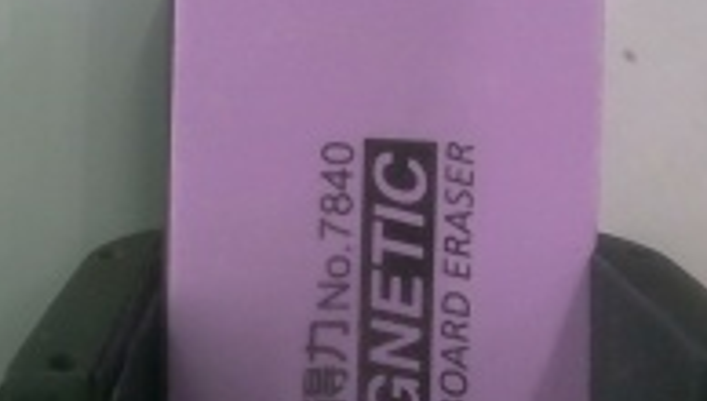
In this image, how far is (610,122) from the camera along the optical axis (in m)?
0.24

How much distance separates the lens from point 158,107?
101 millimetres

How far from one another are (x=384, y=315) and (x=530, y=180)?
0.069 ft

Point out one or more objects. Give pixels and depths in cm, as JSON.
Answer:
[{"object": "eraser", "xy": [377, 257], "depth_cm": 8.0}]

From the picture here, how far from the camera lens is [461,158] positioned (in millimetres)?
83

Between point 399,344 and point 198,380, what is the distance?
0.067 ft

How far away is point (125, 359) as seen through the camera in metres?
0.07

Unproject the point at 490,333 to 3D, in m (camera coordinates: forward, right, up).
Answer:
(0.083, 0.014, -0.014)

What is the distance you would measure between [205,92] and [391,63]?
1.9cm

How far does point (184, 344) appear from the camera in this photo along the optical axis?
76mm

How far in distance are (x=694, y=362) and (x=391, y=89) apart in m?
0.04

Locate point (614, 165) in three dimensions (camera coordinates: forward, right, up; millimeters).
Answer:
(236, 75, 10)

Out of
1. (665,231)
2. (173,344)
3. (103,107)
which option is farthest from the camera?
(665,231)

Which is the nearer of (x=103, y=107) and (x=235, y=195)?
(x=235, y=195)

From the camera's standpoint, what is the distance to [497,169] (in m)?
0.08

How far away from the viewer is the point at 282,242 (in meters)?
0.08

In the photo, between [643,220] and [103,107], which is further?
[643,220]

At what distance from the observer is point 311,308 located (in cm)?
7.8
